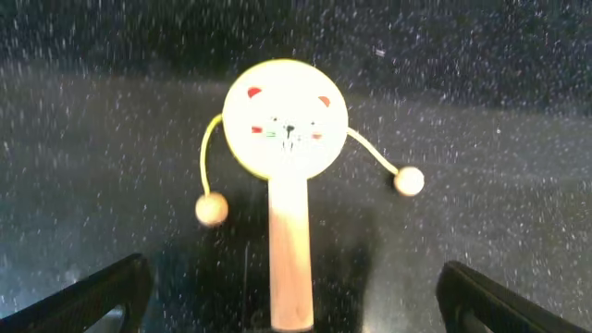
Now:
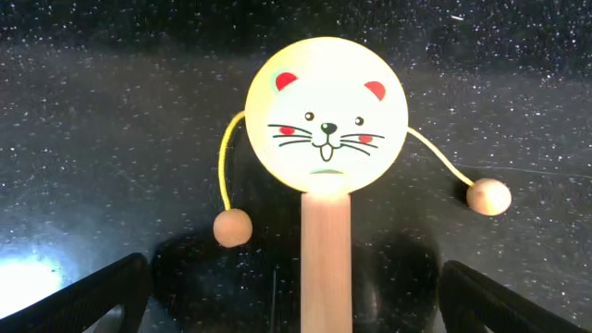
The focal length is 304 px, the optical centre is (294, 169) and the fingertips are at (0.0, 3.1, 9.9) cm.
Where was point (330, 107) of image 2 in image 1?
[290, 112]
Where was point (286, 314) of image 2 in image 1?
[256, 284]
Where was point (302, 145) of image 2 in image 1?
[269, 141]
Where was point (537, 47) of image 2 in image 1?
[436, 76]
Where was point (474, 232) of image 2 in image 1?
[401, 211]
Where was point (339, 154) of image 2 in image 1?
[297, 148]
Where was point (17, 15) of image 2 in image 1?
[19, 33]
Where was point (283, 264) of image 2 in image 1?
[254, 241]
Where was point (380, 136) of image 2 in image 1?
[327, 135]
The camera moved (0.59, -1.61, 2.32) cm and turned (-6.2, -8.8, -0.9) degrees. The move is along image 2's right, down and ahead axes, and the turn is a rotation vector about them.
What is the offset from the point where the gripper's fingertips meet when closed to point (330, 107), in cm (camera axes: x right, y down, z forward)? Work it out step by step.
Same point in image 1: (290, 112)
Lens distortion: small
Without the rotation = (290, 112) rotated by (6.2, 8.8, 0.9) degrees = (339, 77)
Parallax in y = 77 − 107 = -30 px
Pixels from centre = 77 − 169 = -92 px
Depth = (focal length × move down − pixels from centre × move ahead) / parallax = (304 × (-1.61) − (-92) × 2.32) / (-30) = (-489.44 − (-213.44)) / (-30) = -276 / (-30) = 9.2 cm
Right of the camera = (x − centre x) × depth / focal length = (330 − 294) × 9.2 / 304 = 1.1 cm
Down from the camera = (y − centre y) × depth / focal length = (107 − 169) × 9.2 / 304 = -1.9 cm
From the fingertips = (right, down, depth) − fingertips = (1.1, -1.9, 9.2) − (0.0, 3.1, 9.9) = (1.1, -5.0, -0.7) cm
Between the fingers? no
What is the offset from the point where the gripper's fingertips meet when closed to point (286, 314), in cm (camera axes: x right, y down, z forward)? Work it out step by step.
Same point in image 1: (256, 284)
Lens distortion: small
Without the rotation = (256, 284) rotated by (6.2, 8.8, 0.9) degrees = (302, 247)
Parallax in y = 247 − 314 = -67 px
Pixels from centre = 247 − 169 = 78 px
Depth = (focal length × move down − pixels from centre × move ahead) / parallax = (304 × (-1.61) − 78 × 2.32) / (-67) = (-489.44 − 180.96) / (-67) = -670.4 / (-67) = 10.0 cm
Right of the camera = (x − centre x) × depth / focal length = (286 − 294) × 10.0 / 304 = -0.3 cm
Down from the camera = (y − centre y) × depth / focal length = (314 − 169) × 10.0 / 304 = 4.8 cm
From the fingertips = (right, down, depth) − fingertips = (-0.3, 4.8, 10.0) − (0.0, 3.1, 9.9) = (-0.3, 1.7, 0.1) cm
Between the fingers? maybe
